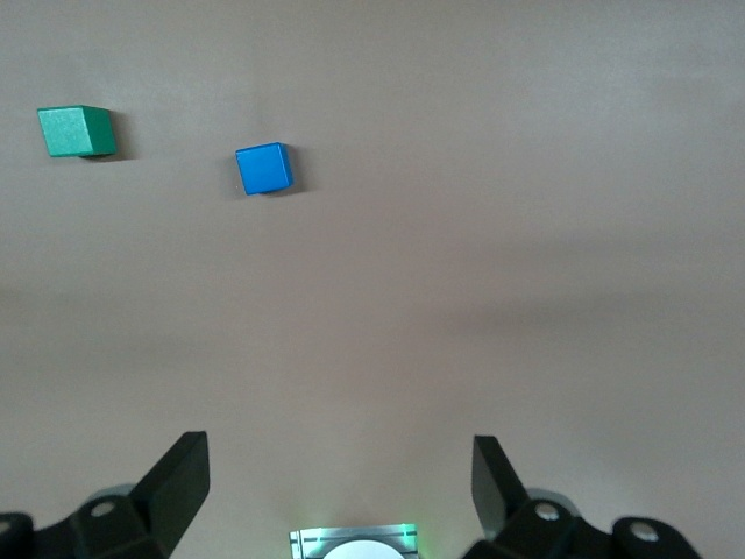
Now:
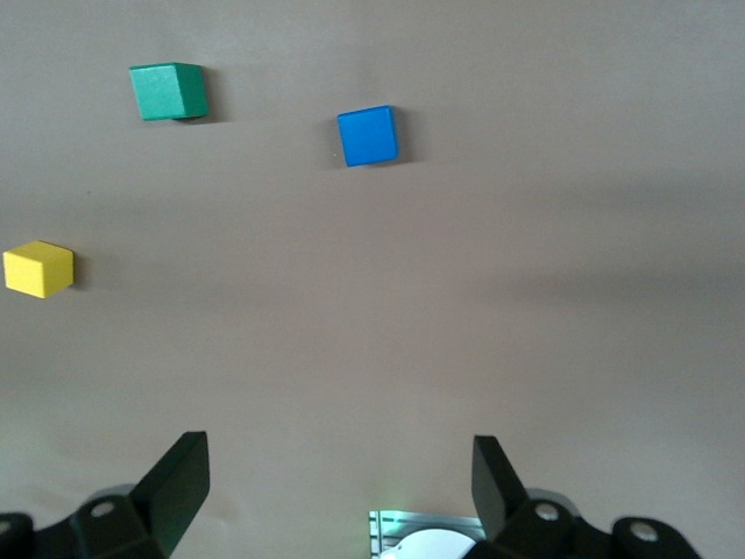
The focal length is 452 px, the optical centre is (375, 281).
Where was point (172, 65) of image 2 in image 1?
[80, 108]
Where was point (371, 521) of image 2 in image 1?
[293, 543]
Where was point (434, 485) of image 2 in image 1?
[350, 496]
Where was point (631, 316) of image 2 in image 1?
[503, 316]
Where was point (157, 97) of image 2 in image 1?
[65, 136]
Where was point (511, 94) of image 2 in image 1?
[384, 134]
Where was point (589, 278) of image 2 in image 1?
[465, 286]
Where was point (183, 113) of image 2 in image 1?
[90, 150]
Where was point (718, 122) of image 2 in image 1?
[545, 155]
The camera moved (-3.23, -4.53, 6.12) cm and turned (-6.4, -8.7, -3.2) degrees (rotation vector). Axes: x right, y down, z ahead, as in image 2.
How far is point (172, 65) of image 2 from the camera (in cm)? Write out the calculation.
Same point in image 1: (80, 108)
Lens distortion: small
Without the rotation = (80, 108) rotated by (6.4, 8.7, 3.2) degrees = (169, 50)
Shift in y = 50 - 65 = -15 px
Pixels from centre = 50 - 281 = -231 px
Depth = (focal length * move down - pixels from centre * move ahead) / shift = (452 * (-4.53) - (-231) * 6.12) / (-15) = (-2047.56 - (-1413.72)) / (-15) = -633.84 / (-15) = 42.3 cm
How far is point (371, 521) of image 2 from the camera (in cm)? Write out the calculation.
Same point in image 1: (293, 543)
Lens distortion: small
Without the rotation = (293, 543) rotated by (6.4, 8.7, 3.2) degrees = (353, 473)
Shift in y = 473 - 521 = -48 px
Pixels from centre = 473 - 281 = 192 px
Depth = (focal length * move down - pixels from centre * move ahead) / shift = (452 * (-4.53) - 192 * 6.12) / (-48) = (-2047.56 - 1175.04) / (-48) = -3222.6 / (-48) = 67.1 cm
